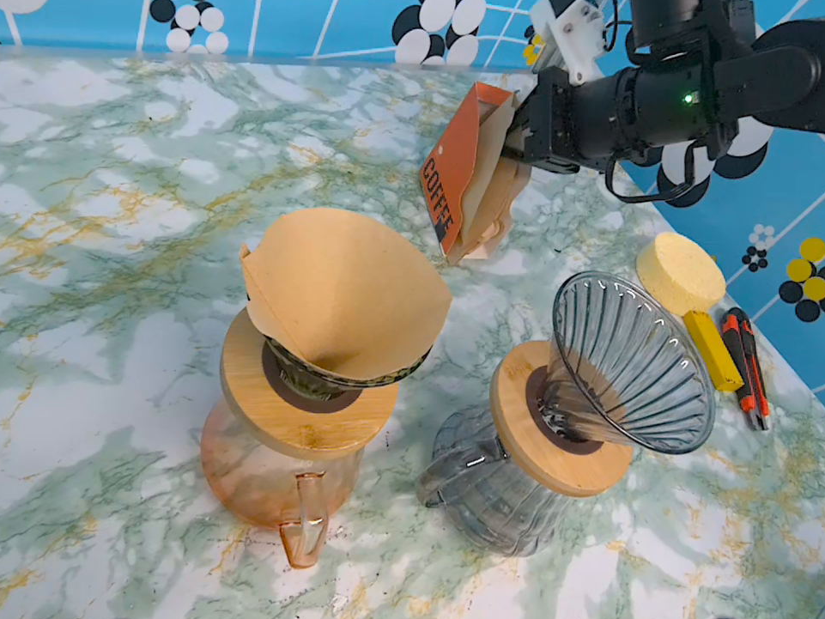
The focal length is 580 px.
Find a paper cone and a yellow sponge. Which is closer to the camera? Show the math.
Paper cone: at (350, 296), depth ~ 31.8 cm
Yellow sponge: at (682, 278), depth ~ 66.1 cm
Comparison: 31.8 < 66.1
Answer: paper cone
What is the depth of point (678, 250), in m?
0.69
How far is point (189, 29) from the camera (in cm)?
61.3
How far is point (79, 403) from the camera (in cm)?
36.0
